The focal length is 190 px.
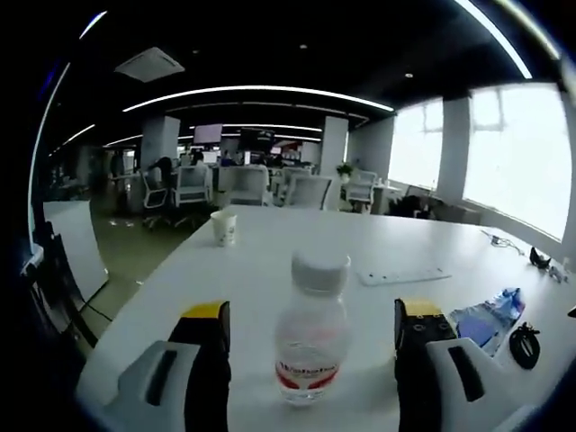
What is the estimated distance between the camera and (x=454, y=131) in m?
2.108

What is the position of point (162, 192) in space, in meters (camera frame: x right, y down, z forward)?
(-2.014, -0.418, 2.077)

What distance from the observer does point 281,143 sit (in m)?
5.434

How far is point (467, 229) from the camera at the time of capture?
948 millimetres

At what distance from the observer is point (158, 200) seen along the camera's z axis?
2.082 metres

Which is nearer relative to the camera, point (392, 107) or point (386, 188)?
point (386, 188)

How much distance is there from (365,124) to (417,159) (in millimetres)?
2895

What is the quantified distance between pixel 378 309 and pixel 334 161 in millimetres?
5703

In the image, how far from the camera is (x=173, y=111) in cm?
395.7

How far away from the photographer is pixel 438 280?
383 millimetres

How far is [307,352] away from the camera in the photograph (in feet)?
0.318

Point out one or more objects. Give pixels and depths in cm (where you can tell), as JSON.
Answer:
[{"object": "white table", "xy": [269, 270], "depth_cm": 39.2}, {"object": "clear water bottle", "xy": [310, 335]}, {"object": "flat white strip", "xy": [404, 274], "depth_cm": 41.1}]

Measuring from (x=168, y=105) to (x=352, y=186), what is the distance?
5.455m

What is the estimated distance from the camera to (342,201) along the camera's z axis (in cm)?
319.0

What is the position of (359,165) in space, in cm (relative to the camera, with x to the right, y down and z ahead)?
(168.4, -182.2, 576.6)

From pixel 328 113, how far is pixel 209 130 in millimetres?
3879

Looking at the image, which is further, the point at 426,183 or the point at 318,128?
the point at 318,128

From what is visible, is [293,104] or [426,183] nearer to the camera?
[426,183]
